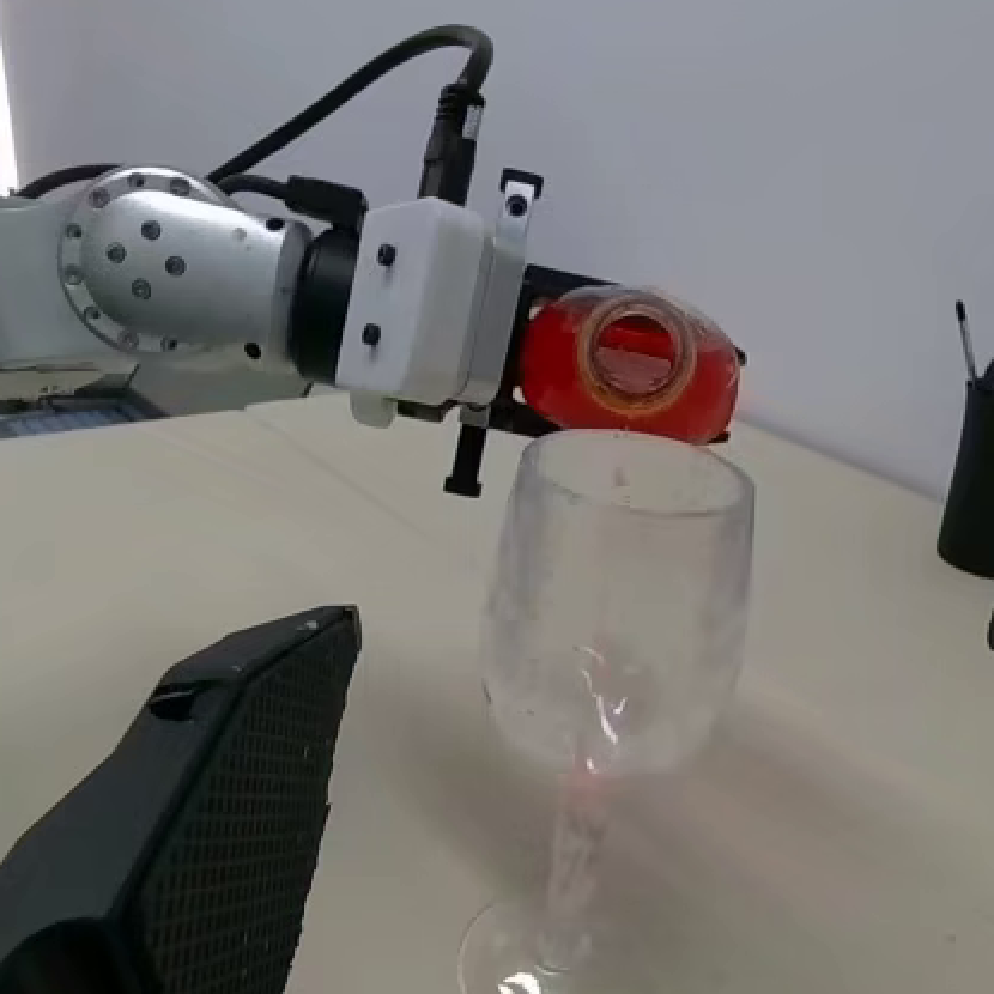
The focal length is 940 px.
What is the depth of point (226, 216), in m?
0.277
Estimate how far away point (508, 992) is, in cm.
30.5
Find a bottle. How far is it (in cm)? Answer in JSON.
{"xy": [616, 358], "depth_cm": 26.0}
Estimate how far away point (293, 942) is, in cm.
8.3
